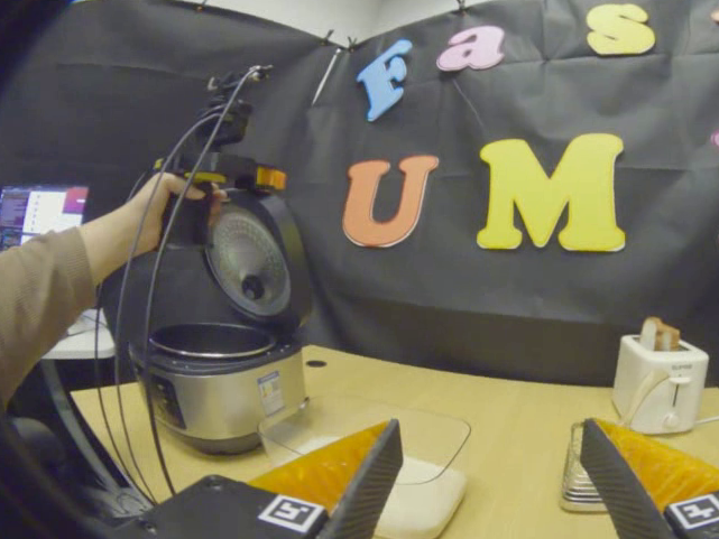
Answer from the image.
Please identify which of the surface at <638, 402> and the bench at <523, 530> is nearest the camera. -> the bench at <523, 530>
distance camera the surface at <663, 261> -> 55.2 cm
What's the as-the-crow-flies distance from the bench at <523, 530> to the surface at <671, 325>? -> 59.2 cm
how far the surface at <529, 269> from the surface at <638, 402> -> 42.6 cm
